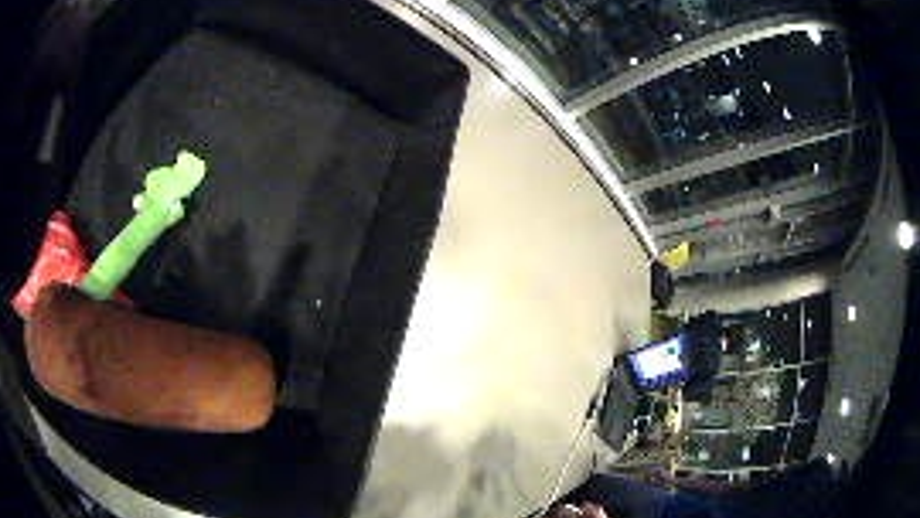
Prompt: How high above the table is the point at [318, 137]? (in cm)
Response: 0.0cm.

